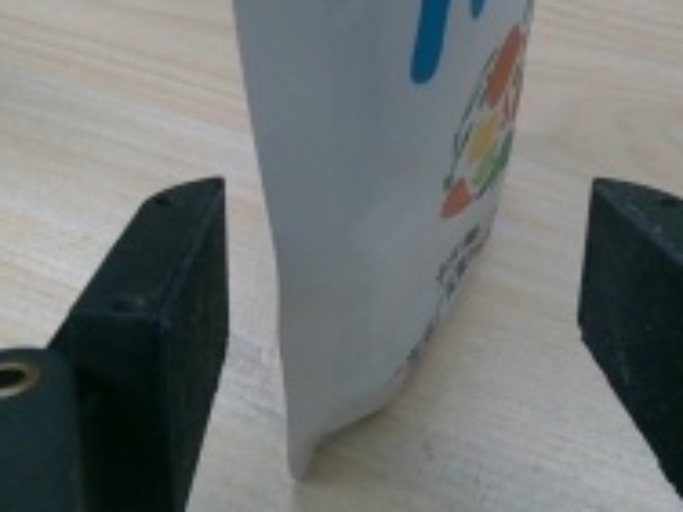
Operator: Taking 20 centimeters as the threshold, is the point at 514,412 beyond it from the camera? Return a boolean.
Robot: False
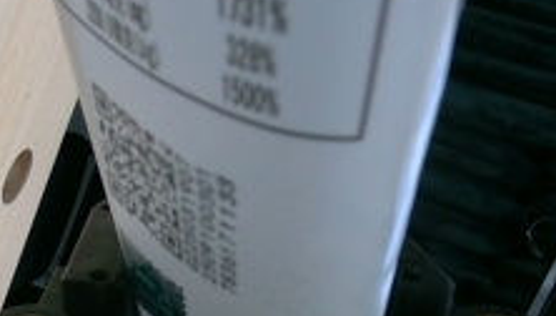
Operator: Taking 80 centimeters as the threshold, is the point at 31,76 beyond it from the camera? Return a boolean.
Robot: False
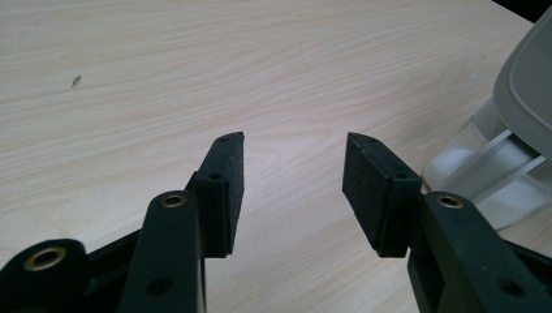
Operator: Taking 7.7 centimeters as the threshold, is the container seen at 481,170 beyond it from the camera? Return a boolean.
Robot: True
